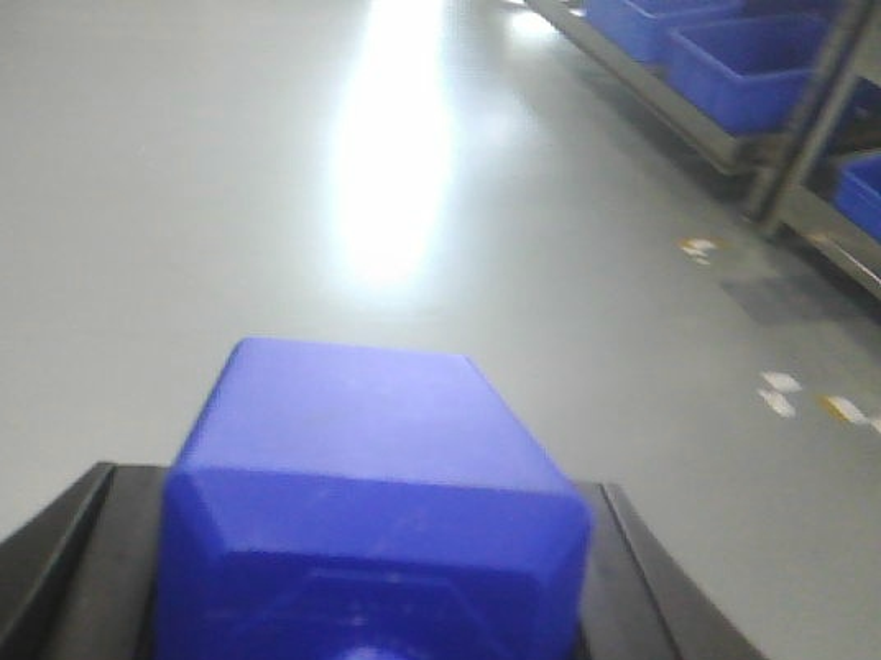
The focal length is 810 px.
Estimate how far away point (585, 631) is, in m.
0.089
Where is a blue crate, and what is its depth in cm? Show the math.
Location: (743, 69)
Edges: (670, 82), (810, 71)
Apparent span = √((810 - 670)² + (82 - 71)²) = 140 px
Real span ≈ 35.6 cm
Distance = focal length · real span / apparent span = 810 · 35.6 / 140 = 206.0 cm
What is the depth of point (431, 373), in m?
0.133
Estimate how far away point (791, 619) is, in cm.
127.2
